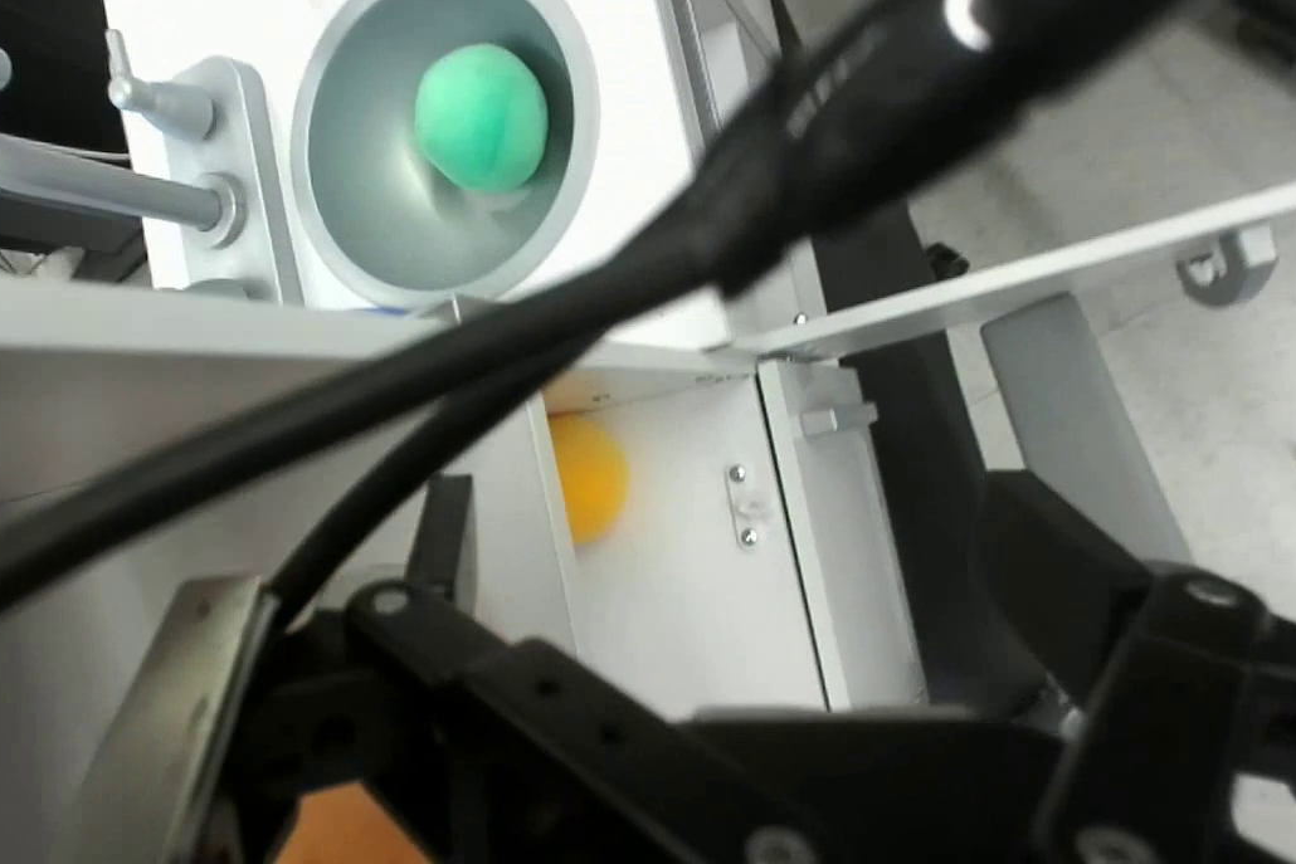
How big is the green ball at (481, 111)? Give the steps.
True span: about 6.6 cm
Edge pixels: (481, 44), (481, 190)
Apparent span = 190 - 44 = 146 px
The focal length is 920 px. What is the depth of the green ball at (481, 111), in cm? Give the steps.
Distance from the camera = focal length * true span / apparent span = 920 * 6.6 / 146 = 41.6 cm
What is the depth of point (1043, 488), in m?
0.15
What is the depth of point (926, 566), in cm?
73.8
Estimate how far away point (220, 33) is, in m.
0.47
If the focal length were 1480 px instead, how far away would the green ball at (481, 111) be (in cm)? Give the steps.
Distance from the camera = focal length * true span / apparent span = 1480 * 6.6 / 146 = 66.9 cm
